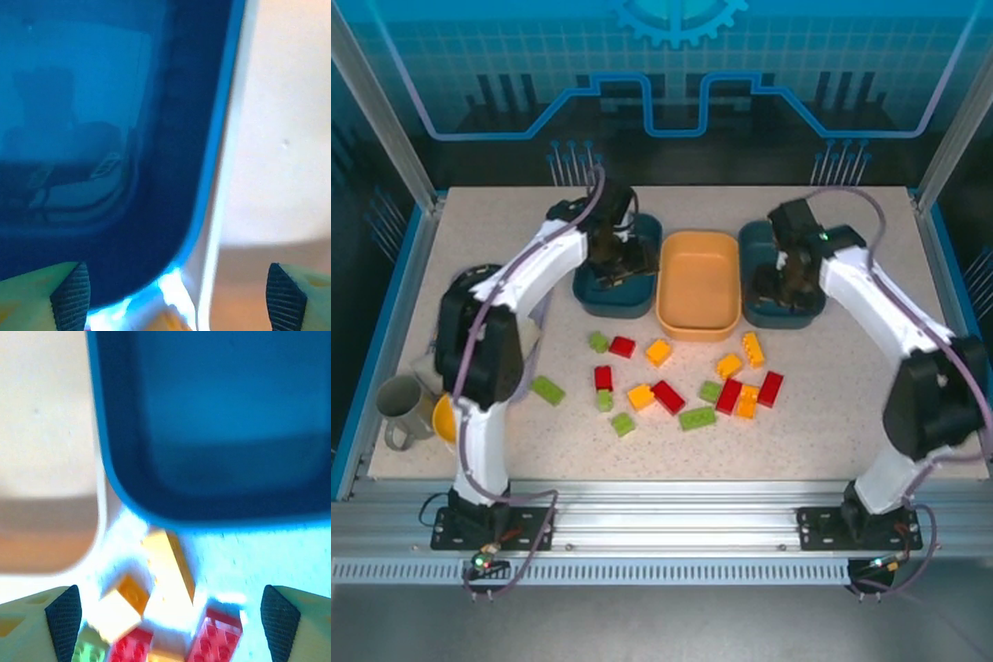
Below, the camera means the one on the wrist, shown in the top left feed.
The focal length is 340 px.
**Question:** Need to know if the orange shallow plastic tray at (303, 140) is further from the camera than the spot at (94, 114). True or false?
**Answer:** True.

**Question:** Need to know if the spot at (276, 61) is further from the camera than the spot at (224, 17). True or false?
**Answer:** True.

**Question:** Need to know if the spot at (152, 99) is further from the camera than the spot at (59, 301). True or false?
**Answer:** True.

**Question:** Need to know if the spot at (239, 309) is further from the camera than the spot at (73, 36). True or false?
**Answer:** True.

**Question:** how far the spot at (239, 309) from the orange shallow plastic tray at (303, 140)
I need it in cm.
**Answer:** 12.3 cm.

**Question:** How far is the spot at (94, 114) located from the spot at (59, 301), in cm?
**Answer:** 12.3 cm.

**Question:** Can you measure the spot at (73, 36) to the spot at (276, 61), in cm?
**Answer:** 12.5 cm.

